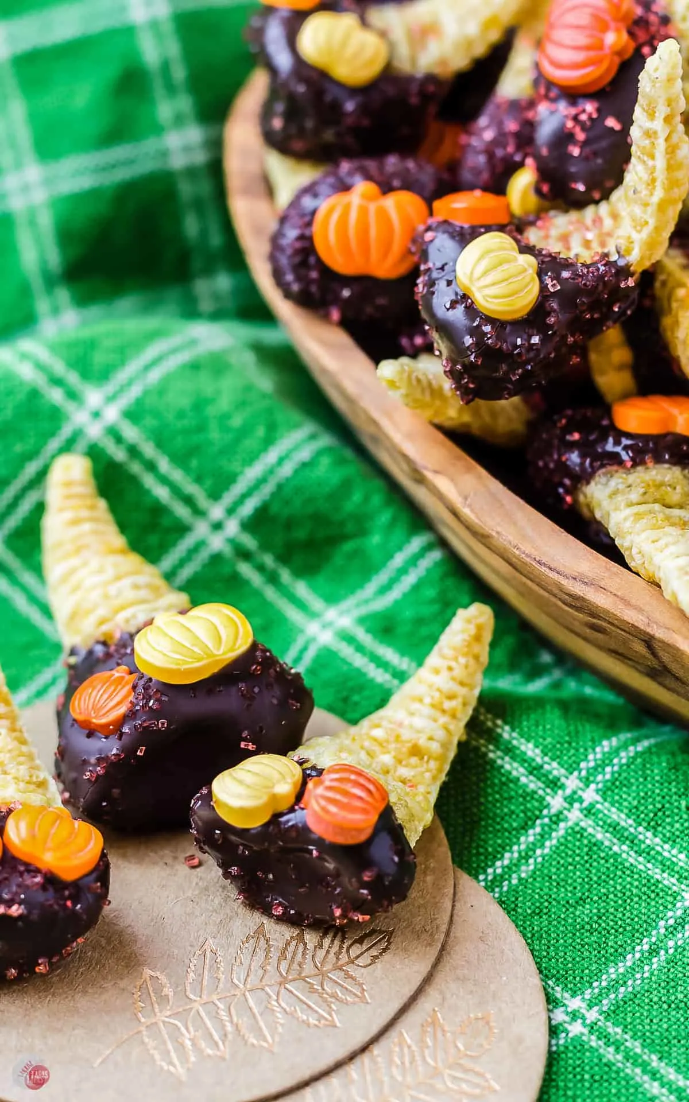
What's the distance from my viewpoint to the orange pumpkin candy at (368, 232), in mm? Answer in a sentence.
Looking through the camera, the orange pumpkin candy at (368, 232) is about 195 millimeters away.

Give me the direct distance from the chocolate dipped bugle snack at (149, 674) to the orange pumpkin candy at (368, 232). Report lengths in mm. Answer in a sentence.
The Euclidean distance from the chocolate dipped bugle snack at (149, 674) to the orange pumpkin candy at (368, 232) measures 57 millimeters.

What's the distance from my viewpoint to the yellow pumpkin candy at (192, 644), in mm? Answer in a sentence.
The range from the camera to the yellow pumpkin candy at (192, 644) is 174 millimeters.

